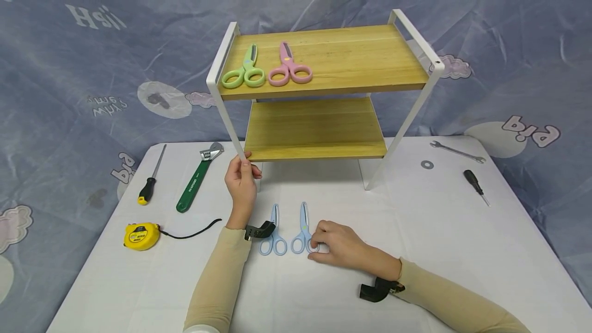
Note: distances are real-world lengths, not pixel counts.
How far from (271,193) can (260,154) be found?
16.8 centimetres

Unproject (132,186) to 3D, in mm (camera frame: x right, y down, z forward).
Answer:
(-452, 62, 627)

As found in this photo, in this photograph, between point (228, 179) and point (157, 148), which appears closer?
point (228, 179)

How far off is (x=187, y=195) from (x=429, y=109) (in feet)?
2.399

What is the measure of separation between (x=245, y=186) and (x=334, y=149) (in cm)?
19.7

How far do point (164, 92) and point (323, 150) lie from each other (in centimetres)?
43.2

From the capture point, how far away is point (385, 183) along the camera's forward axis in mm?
562

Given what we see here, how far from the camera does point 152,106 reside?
588mm

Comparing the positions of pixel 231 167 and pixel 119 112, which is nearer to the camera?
pixel 231 167

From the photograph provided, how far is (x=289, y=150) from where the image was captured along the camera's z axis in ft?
1.469

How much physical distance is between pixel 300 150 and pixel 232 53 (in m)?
0.226

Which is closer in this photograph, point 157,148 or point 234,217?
point 234,217

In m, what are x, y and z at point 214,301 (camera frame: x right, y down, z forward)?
(-0.129, 0.257, 0.374)

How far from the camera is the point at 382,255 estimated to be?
16.01 inches

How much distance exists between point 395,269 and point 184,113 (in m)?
0.645

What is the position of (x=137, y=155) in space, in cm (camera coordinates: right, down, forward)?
(-48.6, -3.9, 69.7)

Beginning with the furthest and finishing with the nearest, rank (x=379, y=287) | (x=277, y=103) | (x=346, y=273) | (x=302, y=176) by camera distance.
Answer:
(x=302, y=176) → (x=277, y=103) → (x=346, y=273) → (x=379, y=287)

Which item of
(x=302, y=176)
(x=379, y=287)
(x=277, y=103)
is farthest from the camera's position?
(x=302, y=176)

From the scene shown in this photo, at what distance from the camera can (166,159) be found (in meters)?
0.676

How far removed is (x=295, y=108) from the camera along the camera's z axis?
51.4 cm

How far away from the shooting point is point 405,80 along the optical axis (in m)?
0.286

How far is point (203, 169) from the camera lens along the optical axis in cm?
64.4

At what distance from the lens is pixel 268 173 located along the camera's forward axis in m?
0.617
